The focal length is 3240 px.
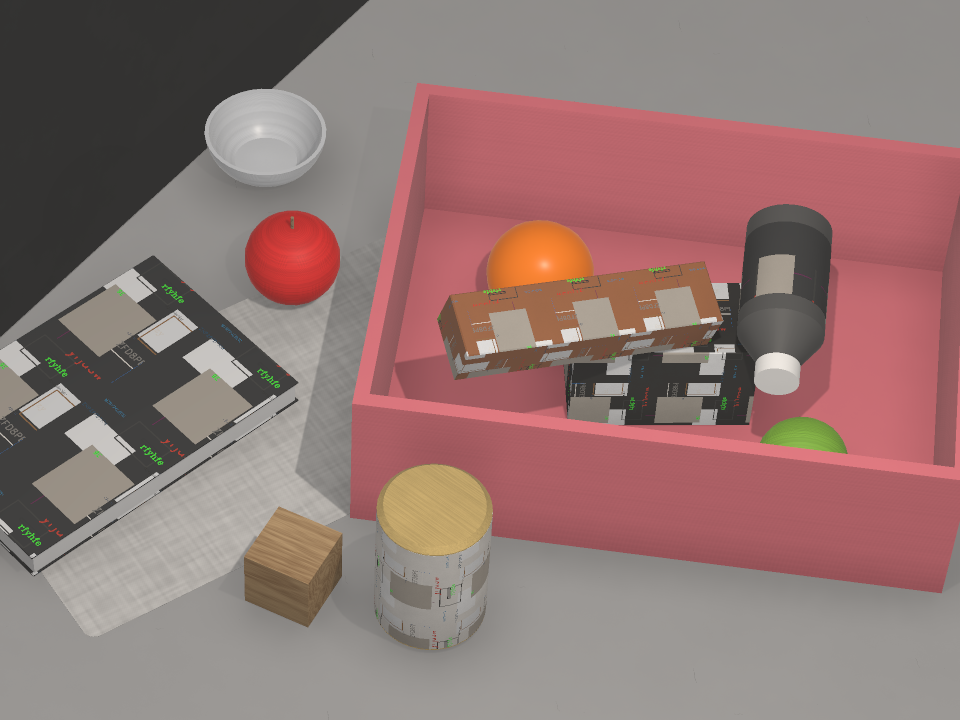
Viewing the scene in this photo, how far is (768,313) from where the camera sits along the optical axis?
7.042 feet

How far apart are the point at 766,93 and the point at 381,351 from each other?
1.541 feet

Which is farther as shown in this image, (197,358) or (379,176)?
(379,176)

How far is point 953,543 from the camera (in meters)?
2.124

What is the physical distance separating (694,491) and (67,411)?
1.426 ft

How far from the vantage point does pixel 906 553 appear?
7.014ft

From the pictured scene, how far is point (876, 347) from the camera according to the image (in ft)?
7.552

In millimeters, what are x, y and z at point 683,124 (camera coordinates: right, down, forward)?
(143, -165, 2274)

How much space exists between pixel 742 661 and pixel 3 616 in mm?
485

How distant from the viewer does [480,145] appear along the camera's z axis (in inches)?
91.16

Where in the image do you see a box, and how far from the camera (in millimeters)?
(579, 320), 2135 millimeters

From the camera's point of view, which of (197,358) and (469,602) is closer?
(469,602)

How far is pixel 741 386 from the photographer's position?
7.275ft

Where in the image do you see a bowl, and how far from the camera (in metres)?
[265,136], 2.411 metres

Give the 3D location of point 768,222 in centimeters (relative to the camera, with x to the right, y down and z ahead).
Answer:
(19.5, -9.3, 219.2)

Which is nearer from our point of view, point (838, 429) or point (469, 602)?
point (469, 602)

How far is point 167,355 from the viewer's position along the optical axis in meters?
2.247

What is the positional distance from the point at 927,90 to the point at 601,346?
0.466m

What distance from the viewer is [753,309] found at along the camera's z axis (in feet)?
7.066
